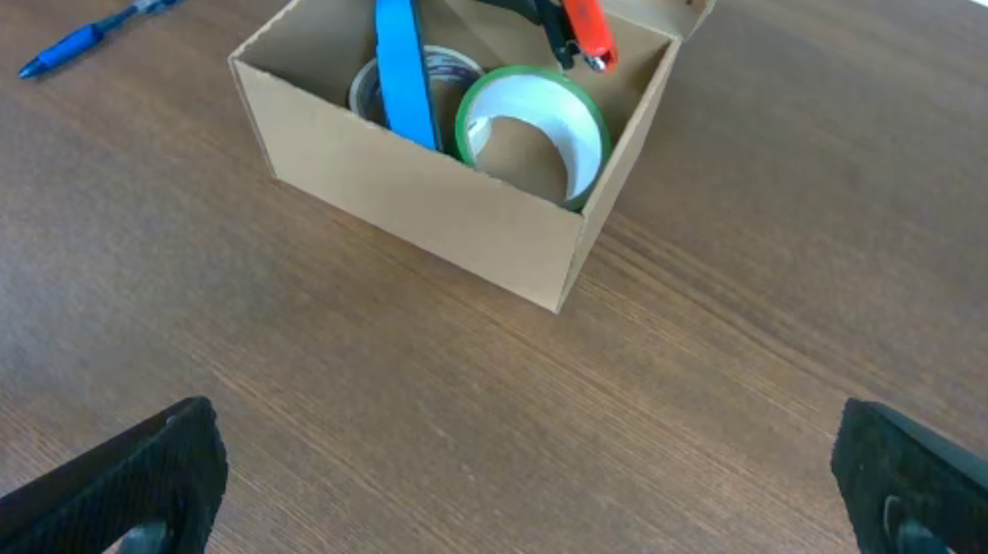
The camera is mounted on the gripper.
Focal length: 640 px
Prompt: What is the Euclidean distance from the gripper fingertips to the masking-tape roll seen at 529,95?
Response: 29.8 centimetres

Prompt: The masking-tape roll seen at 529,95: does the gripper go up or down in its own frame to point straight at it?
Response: down

